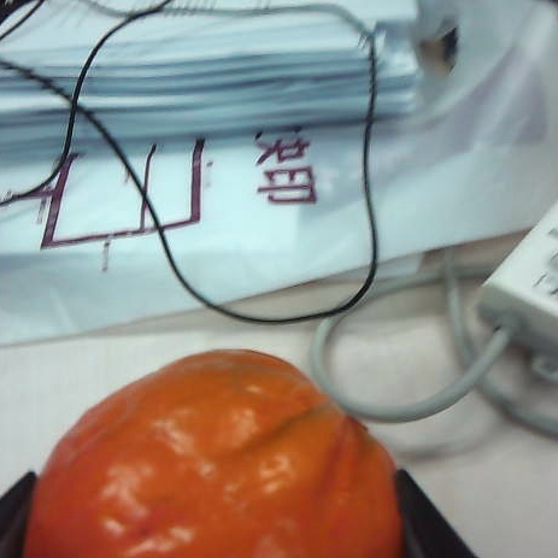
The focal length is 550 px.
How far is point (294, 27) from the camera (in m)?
0.352
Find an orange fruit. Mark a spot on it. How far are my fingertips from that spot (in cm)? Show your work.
Where the fingertips would meet: pixel (217, 480), depth: about 9.6 cm
Orange fruit: pixel (219, 456), depth: about 8.2 cm
Forward = object depth - fingertip depth = 8.2 - 9.6 = -1.4 cm
Right of the fingertips: about 0.2 cm
Down from the fingertips: about -0.9 cm
Straight-line distance = sqrt(forward^2 + right^2 + down^2) = sqrt((-1.4)^2 + 0.2^2 + (-0.9)^2) = 1.7 cm
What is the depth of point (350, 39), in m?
0.328
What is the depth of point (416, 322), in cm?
28.4
